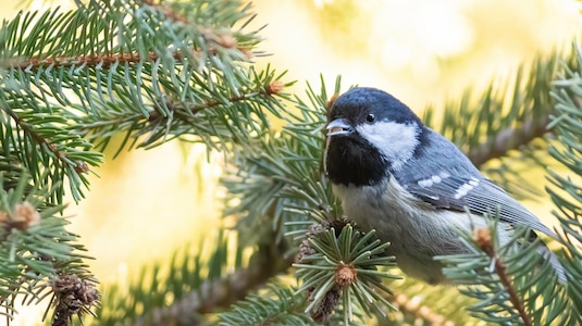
### What is the maximum extent of the coal tit (inches)? Answer in JSON.
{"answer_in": 4.3}

### Could you tell me the width of the coal tit (inches)? Answer in JSON.
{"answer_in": 1.8}

### Depth of the coal tit from the viewer (inches)? Answer in JSON.
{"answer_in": 17.3}

